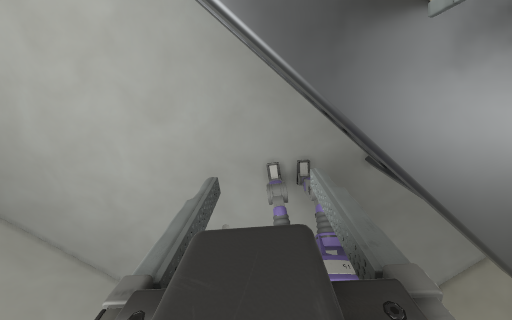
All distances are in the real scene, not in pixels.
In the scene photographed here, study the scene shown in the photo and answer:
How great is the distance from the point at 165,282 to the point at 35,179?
6.734 ft

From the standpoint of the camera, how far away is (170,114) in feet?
3.888

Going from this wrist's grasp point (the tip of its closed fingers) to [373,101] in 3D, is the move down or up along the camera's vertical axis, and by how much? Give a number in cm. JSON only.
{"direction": "up", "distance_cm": 13.9}

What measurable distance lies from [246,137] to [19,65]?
1.421 metres

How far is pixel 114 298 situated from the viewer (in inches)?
2.58

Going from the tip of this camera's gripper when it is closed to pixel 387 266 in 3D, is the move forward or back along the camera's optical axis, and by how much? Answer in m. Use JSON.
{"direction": "back", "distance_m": 0.101}

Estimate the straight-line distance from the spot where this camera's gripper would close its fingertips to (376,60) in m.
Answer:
0.364

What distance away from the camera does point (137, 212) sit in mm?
1441

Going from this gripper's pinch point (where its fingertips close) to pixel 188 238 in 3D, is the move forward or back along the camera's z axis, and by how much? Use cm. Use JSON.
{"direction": "back", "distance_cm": 6.8}

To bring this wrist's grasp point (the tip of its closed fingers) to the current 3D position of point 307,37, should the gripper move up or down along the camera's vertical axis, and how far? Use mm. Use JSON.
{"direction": "up", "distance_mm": 250}

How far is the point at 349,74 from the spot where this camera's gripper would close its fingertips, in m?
0.330

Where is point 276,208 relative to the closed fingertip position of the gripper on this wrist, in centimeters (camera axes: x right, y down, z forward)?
(8.2, 19.1, 64.5)

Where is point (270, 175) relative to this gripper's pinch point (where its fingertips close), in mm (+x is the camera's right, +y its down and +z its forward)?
(91, 86, 1105)

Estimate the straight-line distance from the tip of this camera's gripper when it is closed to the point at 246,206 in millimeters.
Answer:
1265

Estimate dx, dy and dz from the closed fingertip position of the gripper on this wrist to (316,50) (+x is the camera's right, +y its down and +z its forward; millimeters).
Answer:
(109, -229, 192)

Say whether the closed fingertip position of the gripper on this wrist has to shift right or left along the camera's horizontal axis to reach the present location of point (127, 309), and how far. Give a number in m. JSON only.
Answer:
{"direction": "left", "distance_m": 0.044}

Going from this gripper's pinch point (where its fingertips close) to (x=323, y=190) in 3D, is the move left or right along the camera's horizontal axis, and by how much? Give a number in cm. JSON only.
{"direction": "right", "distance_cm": 3.8}

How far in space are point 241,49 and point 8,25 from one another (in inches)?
51.89

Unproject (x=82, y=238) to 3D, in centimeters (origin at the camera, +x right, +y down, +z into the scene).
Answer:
(-143.2, 64.8, 154.7)

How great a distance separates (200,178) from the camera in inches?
52.19
